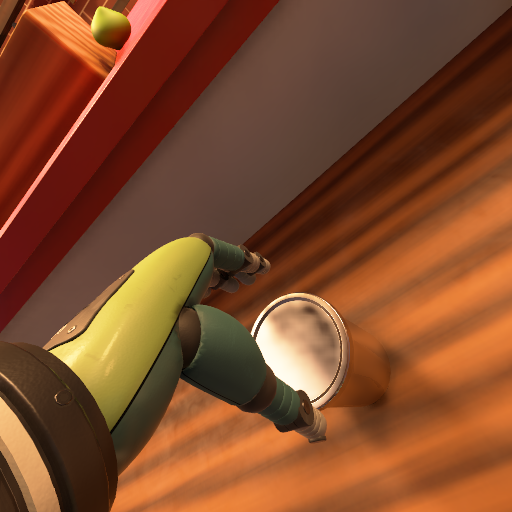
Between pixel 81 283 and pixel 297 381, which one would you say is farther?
pixel 81 283

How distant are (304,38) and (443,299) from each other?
0.408 meters

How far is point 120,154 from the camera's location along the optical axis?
37.6cm

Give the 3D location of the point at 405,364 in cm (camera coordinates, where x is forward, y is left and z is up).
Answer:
(26.4, -15.0, -10.9)

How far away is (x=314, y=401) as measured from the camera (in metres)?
0.179

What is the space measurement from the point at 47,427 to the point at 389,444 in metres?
0.295

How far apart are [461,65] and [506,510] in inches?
19.11

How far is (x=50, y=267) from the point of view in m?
0.465

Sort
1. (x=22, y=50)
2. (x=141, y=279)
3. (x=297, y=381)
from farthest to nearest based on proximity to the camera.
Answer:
(x=22, y=50) > (x=297, y=381) > (x=141, y=279)

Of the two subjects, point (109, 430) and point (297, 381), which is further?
point (297, 381)

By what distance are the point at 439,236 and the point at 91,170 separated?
1.385ft

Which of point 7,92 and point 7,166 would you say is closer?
point 7,92

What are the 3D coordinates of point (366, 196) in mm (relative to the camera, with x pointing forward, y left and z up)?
(368, -155, 83)

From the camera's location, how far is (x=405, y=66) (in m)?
0.472

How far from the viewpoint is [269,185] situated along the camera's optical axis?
0.555m

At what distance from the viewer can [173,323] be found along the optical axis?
0.089m

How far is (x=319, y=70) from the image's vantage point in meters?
0.431

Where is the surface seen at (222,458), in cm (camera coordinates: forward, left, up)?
(34.5, 4.4, -26.6)

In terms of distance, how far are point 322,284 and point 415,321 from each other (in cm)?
11.6

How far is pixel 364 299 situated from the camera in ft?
1.030

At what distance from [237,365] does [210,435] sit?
0.347 m

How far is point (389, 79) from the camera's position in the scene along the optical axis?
0.479 m

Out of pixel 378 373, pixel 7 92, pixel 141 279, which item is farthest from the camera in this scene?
pixel 7 92
